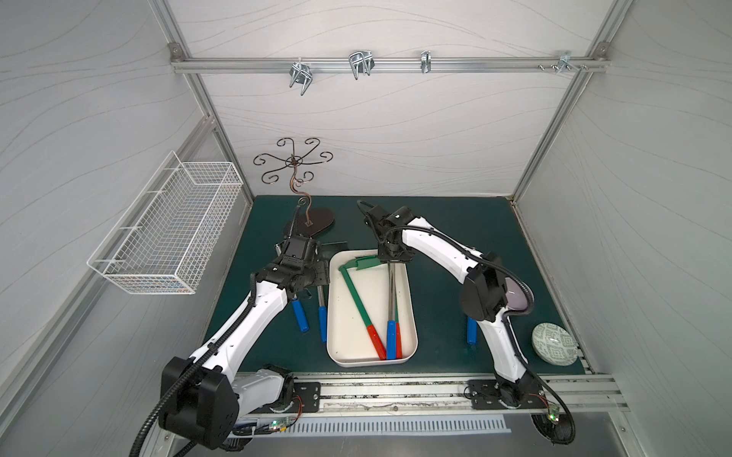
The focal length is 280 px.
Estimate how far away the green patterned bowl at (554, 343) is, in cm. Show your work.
Opposite edges: (544, 359), (564, 327)
Physical size ≈ 11.0 cm
Size in pixels = √((564 − 544)² + (359 − 327)²) = 38 px
Distance from the camera = focal length × physical size / size in pixels = 280 × 11.0 / 38 = 81.1 cm
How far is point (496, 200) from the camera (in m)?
1.254
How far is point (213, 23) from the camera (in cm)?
77.8
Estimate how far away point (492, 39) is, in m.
0.800
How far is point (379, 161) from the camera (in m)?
1.148
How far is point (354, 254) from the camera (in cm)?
98.0
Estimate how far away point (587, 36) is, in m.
0.796
